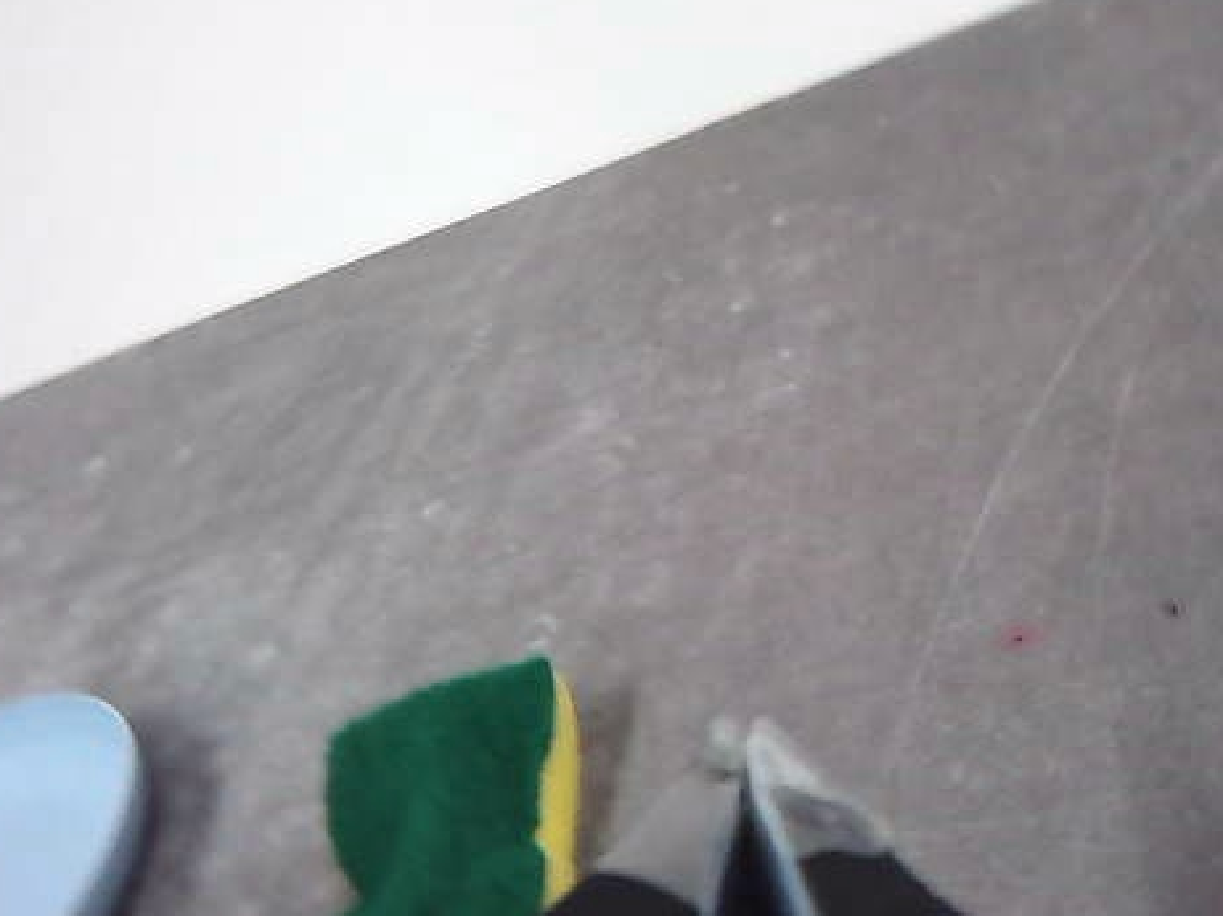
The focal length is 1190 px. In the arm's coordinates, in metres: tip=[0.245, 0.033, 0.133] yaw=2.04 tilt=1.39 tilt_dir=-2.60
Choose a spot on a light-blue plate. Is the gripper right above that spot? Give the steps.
Light-blue plate: pixel (17, 800)
Where the gripper would land: below the picture
Offset right in the picture ≈ -0.310 m
Offset up in the picture ≈ 0.202 m
Picture right, in the arm's axes = (cos(yaw), sin(yaw)) = (cos(2.04), sin(2.04)) = (-0.452, 0.892)
Picture up, in the arm's axes = (-sin(yaw), cos(yaw)) = (-0.892, -0.452)
Move = offset right · picture right + offset up · picture up = -0.310 · (-0.452, 0.892) + 0.202 · (-0.892, -0.452) = (-0.040, -0.368) m
New position = tip + move = (0.245, 0.033) + (-0.040, -0.368) = (0.205, -0.335) m
Length of the move = √((-0.040)² + (-0.368)²) = 0.370 m
Lined up (within 0.02 m)? 0.370 ≥ 0.02, so no
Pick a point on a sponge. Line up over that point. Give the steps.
Sponge: pixel (451, 784)
Where the gripper would land: below the picture
Offset right in the picture ≈ -0.110 m
Offset up in the picture ≈ 0.117 m
Picture right, in the arm's axes = (cos(yaw), sin(yaw)) = (cos(2.04), sin(2.04)) = (-0.452, 0.892)
Picture up, in the arm's axes = (-sin(yaw), cos(yaw)) = (-0.892, -0.452)
Move = offset right · picture right + offset up · picture up = -0.110 · (-0.452, 0.892) + 0.117 · (-0.892, -0.452) = (-0.055, -0.151) m
New position = tip + move = (0.245, 0.033) + (-0.055, -0.151) = (0.190, -0.118) m
Length of the move = √((-0.055)² + (-0.151)²) = 0.161 m
Lined up before moving (within 0.02 m)? 0.161 ≥ 0.02, so no
